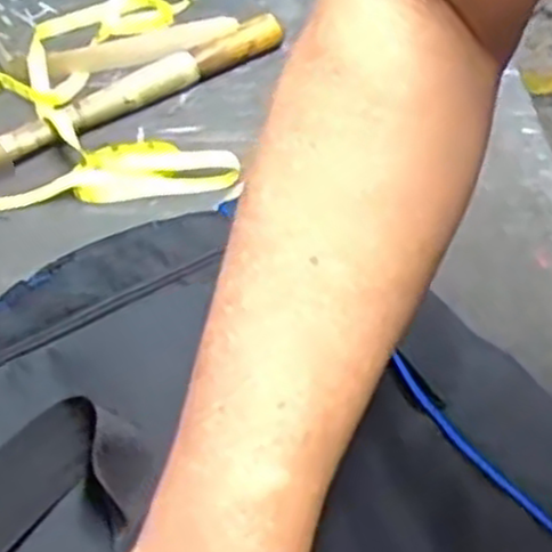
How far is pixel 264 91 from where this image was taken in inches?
26.48

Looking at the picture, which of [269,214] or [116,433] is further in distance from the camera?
[116,433]

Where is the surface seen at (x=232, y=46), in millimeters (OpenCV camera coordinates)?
(-35, -186, 688)

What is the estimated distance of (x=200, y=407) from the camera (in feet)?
0.926

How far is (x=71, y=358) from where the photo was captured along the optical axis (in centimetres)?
46.3

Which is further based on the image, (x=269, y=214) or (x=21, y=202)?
(x=21, y=202)

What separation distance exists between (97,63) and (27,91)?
0.064 m

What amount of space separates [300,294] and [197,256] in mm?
246

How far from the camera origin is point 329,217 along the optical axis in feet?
0.926

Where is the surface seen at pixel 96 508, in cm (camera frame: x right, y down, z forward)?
(-8.4, 10.9, 41.2)

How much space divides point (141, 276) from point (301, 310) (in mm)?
245

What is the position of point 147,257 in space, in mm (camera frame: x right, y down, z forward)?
(-76, -11, 513)

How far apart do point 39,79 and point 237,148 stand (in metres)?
0.236

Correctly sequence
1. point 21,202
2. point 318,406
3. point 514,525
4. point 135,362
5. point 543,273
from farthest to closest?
point 21,202 > point 543,273 > point 135,362 > point 514,525 > point 318,406

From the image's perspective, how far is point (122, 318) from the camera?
0.484 m

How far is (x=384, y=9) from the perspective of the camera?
28.5cm

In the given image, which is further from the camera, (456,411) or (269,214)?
(456,411)

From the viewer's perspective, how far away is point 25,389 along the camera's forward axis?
44.6 cm

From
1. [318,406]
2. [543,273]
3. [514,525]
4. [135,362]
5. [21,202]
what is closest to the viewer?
[318,406]

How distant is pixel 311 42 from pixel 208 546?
0.170 meters

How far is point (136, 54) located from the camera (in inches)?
28.01

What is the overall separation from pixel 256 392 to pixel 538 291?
10.84 inches

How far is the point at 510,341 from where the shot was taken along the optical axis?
46.4 centimetres
